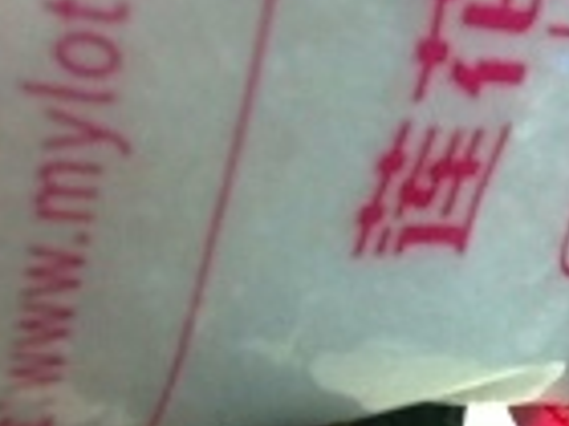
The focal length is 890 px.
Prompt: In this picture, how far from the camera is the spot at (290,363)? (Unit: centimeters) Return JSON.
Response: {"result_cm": 6.5}

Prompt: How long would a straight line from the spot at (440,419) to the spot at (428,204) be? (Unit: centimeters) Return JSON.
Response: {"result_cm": 2.5}

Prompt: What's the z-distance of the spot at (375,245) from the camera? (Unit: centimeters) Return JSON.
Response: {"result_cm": 6.2}

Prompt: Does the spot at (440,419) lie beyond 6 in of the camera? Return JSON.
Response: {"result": false}

